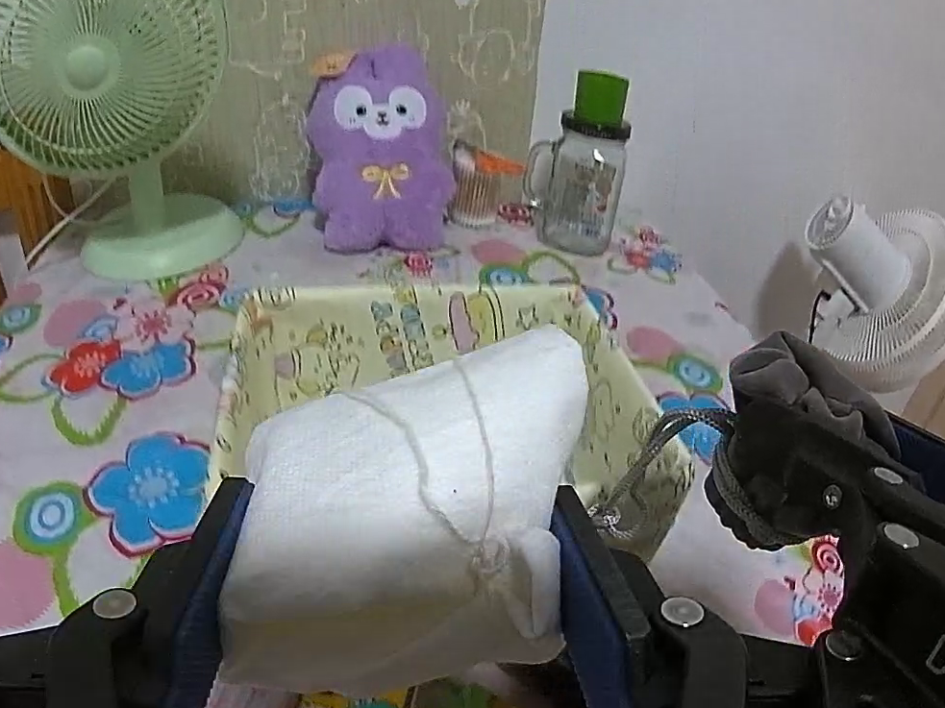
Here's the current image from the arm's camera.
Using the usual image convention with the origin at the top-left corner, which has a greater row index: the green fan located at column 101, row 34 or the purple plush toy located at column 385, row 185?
the purple plush toy
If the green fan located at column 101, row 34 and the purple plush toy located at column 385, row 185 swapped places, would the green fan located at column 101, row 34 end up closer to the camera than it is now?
no
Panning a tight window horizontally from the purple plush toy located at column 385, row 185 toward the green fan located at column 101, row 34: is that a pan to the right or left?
left
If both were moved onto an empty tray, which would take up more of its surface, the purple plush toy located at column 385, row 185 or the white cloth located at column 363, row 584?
the purple plush toy
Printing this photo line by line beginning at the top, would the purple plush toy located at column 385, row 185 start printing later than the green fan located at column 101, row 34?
yes
